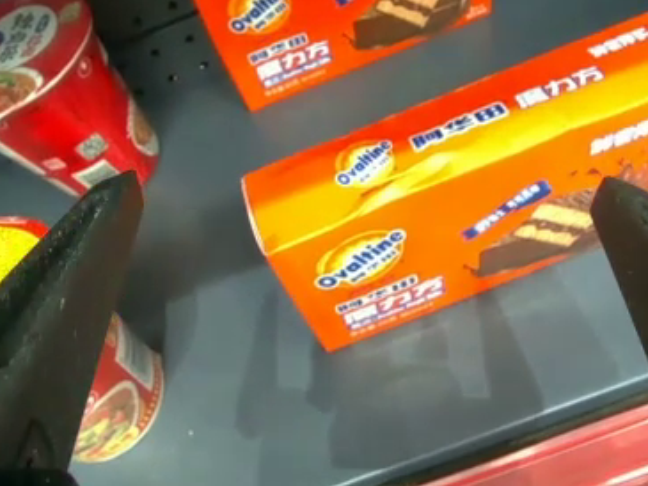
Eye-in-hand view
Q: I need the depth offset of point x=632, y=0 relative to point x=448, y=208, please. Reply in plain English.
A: Point x=632, y=0 is 141 mm farther back.
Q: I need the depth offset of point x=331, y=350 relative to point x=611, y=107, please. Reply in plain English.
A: Point x=331, y=350 is 81 mm farther back.
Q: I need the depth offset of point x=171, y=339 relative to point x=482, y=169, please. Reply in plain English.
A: Point x=171, y=339 is 109 mm farther back.
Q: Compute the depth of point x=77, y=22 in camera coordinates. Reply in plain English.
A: That's 304 mm.
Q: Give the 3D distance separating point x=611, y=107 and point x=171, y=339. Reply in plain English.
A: Estimated: 239 mm.
